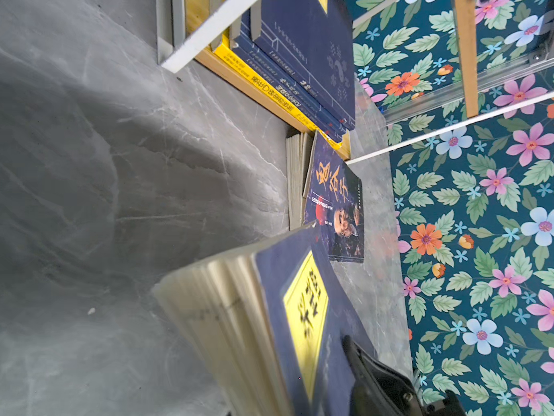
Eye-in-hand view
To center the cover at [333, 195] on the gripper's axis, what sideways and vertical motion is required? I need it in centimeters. Right 4.5 cm, then down 2.9 cm
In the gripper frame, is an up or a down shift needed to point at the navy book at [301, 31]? Up
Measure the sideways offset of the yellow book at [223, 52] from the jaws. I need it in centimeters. Left 6.0 cm
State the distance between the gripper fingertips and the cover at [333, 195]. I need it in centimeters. 32.6 cm
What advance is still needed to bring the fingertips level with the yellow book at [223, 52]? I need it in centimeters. 18.7 cm
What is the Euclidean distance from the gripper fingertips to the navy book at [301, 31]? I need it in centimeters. 26.7 cm
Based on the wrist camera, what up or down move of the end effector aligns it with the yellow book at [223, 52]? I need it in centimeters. Up 11.8 cm
